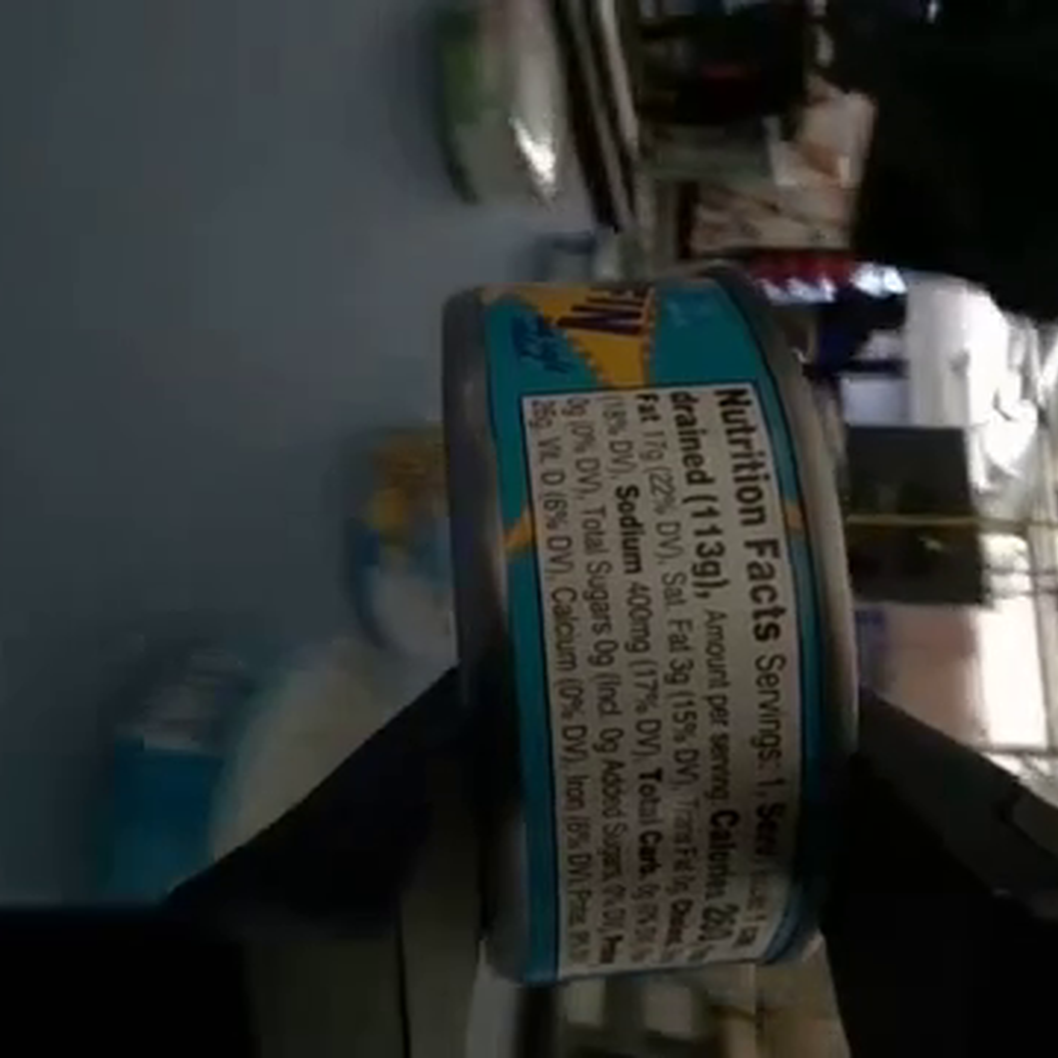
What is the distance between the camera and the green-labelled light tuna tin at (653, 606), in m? 0.080 m or so.
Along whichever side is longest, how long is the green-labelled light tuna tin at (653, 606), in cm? It's about 6.6 cm long.
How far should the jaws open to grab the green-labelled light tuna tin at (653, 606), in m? It measures about 0.034 m.
